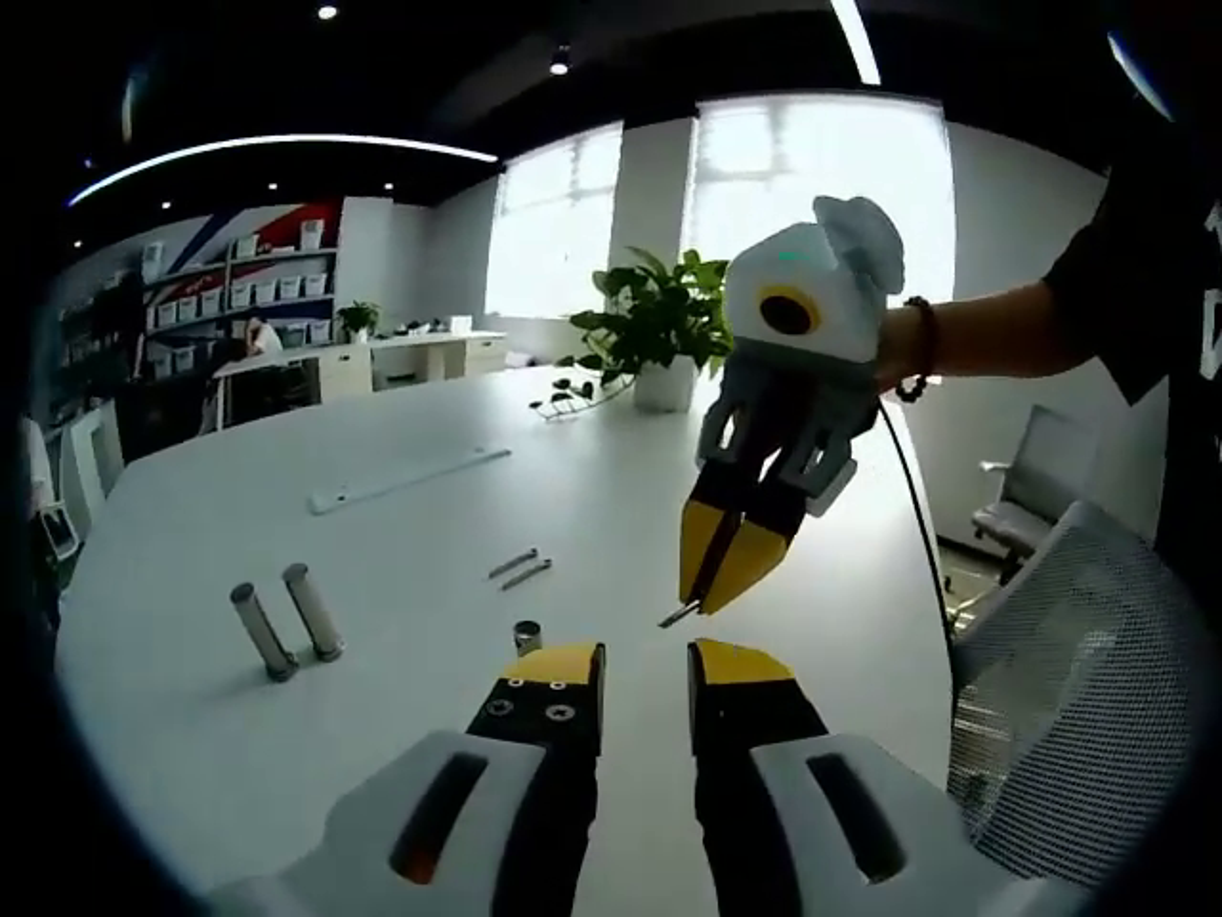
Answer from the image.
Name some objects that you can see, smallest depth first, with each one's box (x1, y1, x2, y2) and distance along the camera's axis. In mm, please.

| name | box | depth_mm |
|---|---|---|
| metal cylinder | [514, 621, 542, 657] | 168 |
| metal cylinder | [283, 564, 346, 663] | 183 |
| white plastic strip | [309, 449, 512, 516] | 362 |
| green potted plant | [550, 248, 733, 413] | 777 |
| white desk | [212, 331, 506, 428] | 2159 |
| green potted plant | [338, 302, 380, 344] | 2502 |

